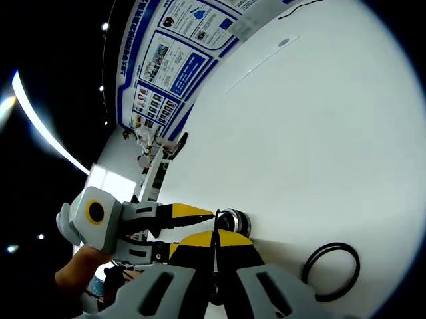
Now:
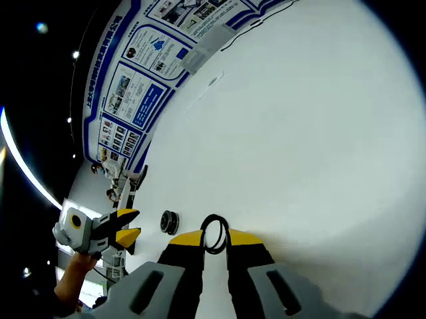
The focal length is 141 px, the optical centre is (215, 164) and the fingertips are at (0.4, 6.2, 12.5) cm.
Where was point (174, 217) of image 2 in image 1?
[243, 218]
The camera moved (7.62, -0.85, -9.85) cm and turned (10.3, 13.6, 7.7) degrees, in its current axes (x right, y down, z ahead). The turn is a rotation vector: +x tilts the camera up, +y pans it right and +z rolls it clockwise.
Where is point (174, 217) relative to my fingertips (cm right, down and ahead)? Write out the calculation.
In image 1: (243, 218)
Lens distortion: too large to triangulate
Estimated depth: about 21.8 cm
Right of the camera: about -6.9 cm
Down from the camera: about 9.0 cm
From the fingertips = (right, down, depth) - fingertips = (-6.9, 9.0, 21.8) - (0.4, 6.2, 12.5) = (-7.3, 2.8, 9.3) cm
Is that point where the fingertips would close? no
